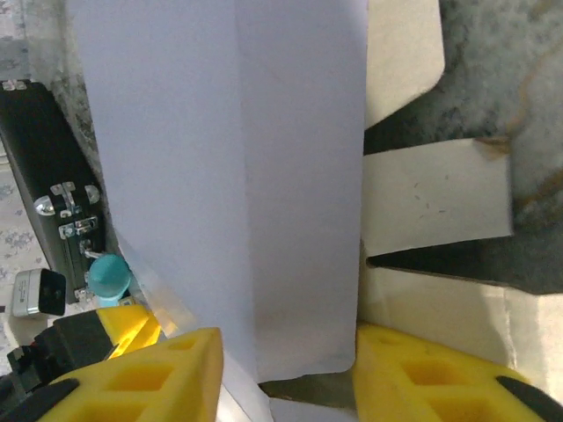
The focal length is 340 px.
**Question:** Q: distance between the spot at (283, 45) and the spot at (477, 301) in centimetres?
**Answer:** The distance from the spot at (283, 45) to the spot at (477, 301) is 6.2 cm.

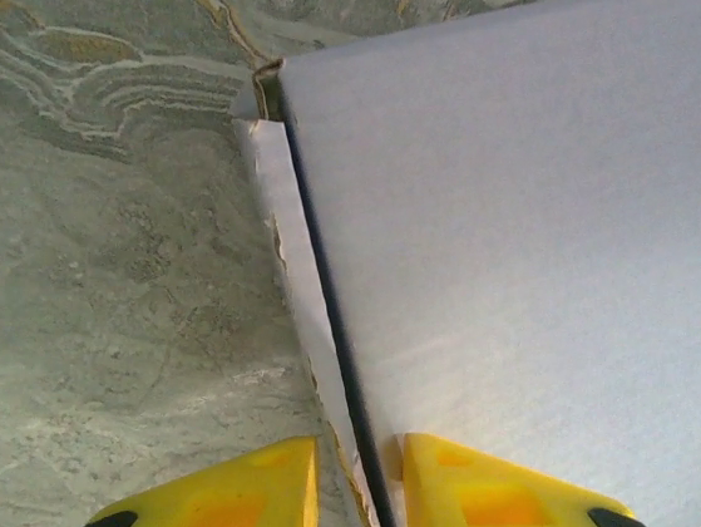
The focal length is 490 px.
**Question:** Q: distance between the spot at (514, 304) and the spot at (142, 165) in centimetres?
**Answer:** The distance from the spot at (514, 304) to the spot at (142, 165) is 7.7 cm.

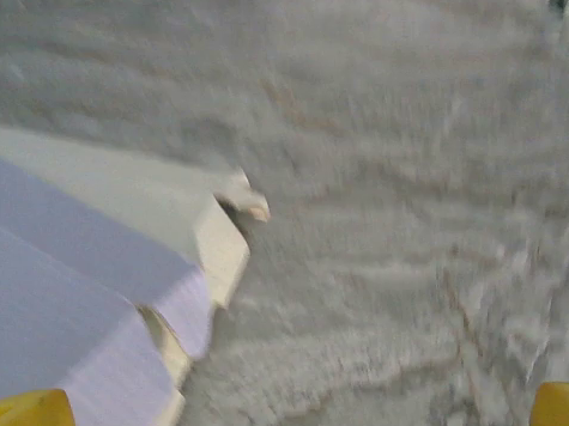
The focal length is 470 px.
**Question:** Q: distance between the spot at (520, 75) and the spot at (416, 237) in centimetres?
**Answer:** The distance from the spot at (520, 75) to the spot at (416, 237) is 17.0 cm.

